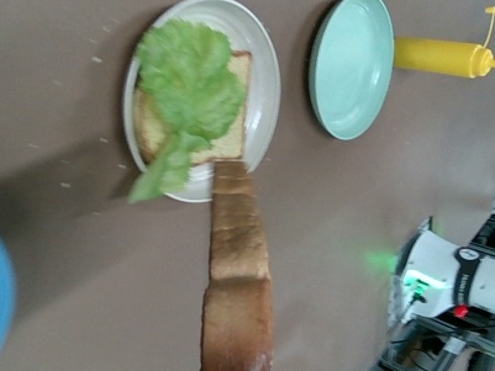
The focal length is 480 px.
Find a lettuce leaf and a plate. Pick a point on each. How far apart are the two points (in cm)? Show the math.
Lettuce leaf: at (198, 97), depth ≈ 43.9 cm
Plate: at (220, 12), depth ≈ 47.1 cm
Gap across the image ≈ 9.2 cm
Depth gap = 47.1 - 43.9 = 3.2 cm
Total distance = √(gap across the image² + depth gap²) = √(9.2² + 3.2²) = 9.7 cm
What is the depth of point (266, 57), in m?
0.53
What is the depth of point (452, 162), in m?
1.19
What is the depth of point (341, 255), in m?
0.84
